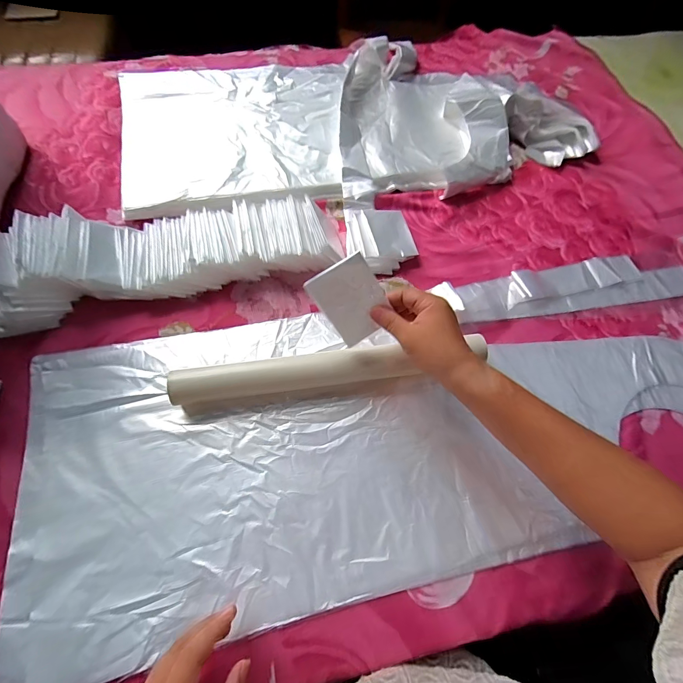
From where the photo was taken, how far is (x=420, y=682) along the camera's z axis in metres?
0.308

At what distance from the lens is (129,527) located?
0.345 meters

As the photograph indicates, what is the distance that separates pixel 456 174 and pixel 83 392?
56.7 cm

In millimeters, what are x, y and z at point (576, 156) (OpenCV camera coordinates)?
(390, -308, 573)

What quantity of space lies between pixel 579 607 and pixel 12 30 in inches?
65.32

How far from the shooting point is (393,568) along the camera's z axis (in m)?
0.343

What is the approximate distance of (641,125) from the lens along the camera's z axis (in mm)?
614

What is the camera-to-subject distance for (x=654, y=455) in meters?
0.403

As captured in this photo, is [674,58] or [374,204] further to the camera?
[674,58]

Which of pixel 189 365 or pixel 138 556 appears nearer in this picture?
pixel 138 556

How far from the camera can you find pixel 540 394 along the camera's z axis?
1.408ft

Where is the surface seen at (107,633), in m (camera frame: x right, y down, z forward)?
(-0.212, 0.264, 0.312)

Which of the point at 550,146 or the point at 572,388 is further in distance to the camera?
the point at 550,146

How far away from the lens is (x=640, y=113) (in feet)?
2.044

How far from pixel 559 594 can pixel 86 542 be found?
470 mm

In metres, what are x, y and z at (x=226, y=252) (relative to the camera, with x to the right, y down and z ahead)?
(-0.142, -0.111, 0.427)

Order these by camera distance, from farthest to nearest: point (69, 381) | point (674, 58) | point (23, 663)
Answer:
point (674, 58)
point (69, 381)
point (23, 663)

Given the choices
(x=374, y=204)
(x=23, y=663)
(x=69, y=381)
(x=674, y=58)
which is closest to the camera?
(x=23, y=663)

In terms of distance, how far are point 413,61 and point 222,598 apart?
2.875ft

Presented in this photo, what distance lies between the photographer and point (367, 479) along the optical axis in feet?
1.236

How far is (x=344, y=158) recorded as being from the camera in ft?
1.734

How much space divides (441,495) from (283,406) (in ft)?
0.656

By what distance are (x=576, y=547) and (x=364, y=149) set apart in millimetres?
592
